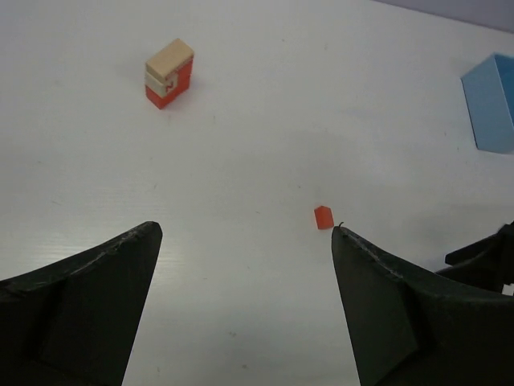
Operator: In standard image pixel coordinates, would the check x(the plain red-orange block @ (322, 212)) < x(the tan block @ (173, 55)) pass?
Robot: no
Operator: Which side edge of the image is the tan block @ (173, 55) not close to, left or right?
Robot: right
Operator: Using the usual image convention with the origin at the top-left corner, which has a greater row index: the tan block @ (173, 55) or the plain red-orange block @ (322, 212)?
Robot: the plain red-orange block
